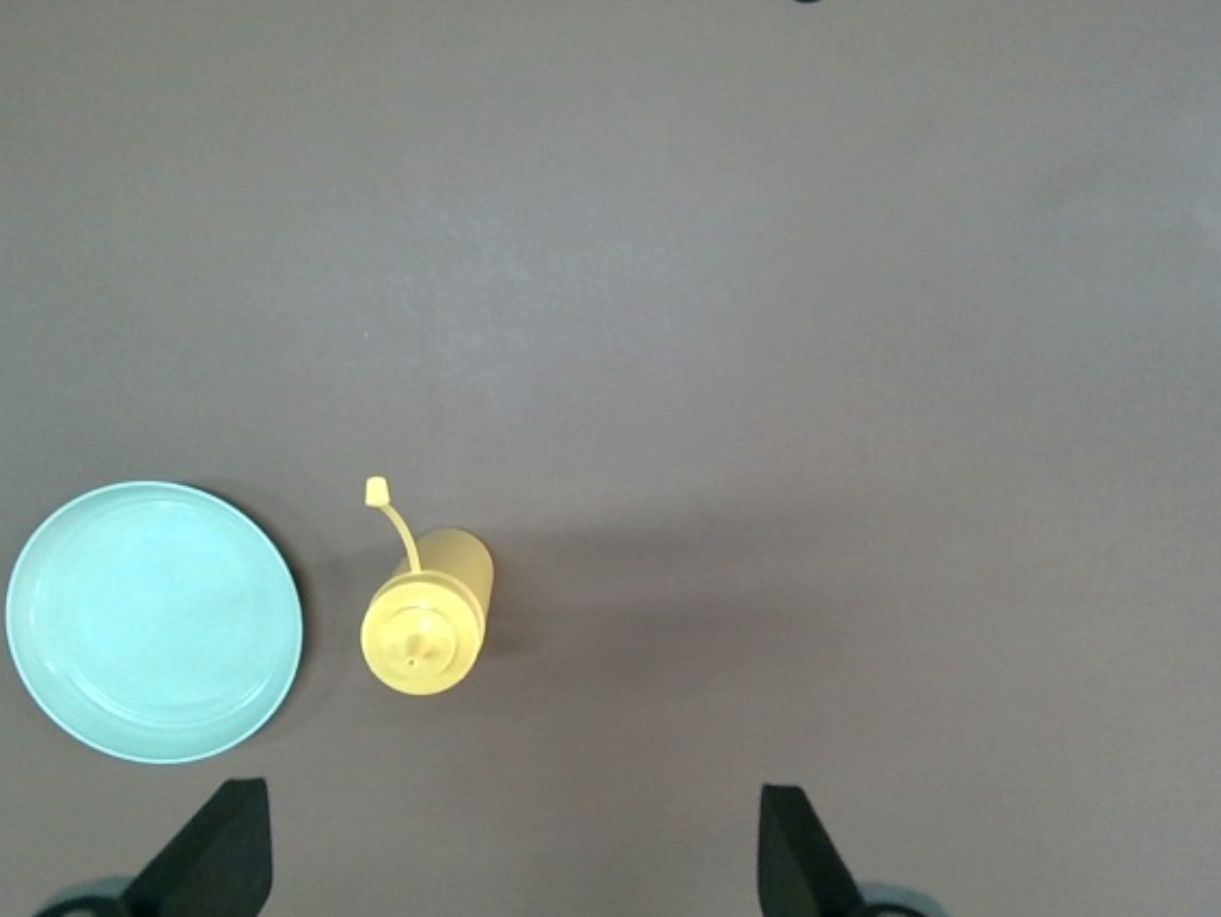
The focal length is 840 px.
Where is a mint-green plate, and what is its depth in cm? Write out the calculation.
Pixel: (152, 600)
Opposite edges: (7, 622), (300, 622)
Apparent size = 300 - 7 = 293 px
Physical size ≈ 19.6 cm
Depth = focal length · physical size / apparent size = 840 · 19.6 / 293 = 56.2 cm
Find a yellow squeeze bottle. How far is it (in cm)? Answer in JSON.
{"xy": [426, 618], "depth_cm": 42.2}
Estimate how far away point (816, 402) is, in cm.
58.7
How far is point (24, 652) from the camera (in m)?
0.564
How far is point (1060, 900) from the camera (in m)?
0.643
